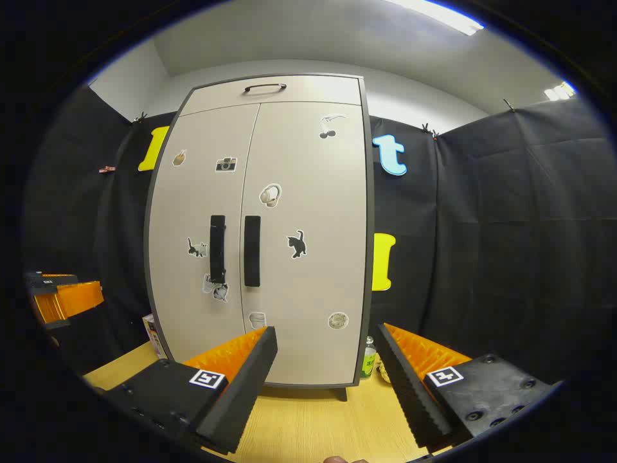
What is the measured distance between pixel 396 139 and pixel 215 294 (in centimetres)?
123.4

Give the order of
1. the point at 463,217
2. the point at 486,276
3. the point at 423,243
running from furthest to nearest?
the point at 423,243
the point at 463,217
the point at 486,276

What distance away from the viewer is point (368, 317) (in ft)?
1.264

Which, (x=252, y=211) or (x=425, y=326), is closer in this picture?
(x=252, y=211)

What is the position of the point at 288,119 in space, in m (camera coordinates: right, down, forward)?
(-0.050, -0.291, 0.407)

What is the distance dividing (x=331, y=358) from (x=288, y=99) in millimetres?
705

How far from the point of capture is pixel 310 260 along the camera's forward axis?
392 millimetres

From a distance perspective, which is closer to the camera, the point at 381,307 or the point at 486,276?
the point at 486,276

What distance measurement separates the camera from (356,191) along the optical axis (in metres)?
0.397

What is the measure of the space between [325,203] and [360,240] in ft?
0.348

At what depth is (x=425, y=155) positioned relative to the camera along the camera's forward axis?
0.993 m

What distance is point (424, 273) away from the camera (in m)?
0.923

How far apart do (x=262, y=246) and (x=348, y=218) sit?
17.8 centimetres

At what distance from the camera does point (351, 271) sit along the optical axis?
390mm

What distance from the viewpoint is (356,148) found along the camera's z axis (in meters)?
0.402

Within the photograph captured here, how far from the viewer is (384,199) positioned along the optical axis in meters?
1.021

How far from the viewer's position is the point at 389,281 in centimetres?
98.6

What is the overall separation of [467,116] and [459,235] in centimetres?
135.1

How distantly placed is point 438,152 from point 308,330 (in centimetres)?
120.5

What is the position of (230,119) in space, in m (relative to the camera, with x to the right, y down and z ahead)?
(-0.198, -0.311, 0.408)

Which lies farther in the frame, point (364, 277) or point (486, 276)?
point (486, 276)

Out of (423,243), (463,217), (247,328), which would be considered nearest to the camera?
(247,328)

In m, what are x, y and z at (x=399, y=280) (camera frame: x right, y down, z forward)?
(0.488, 0.297, 1.002)
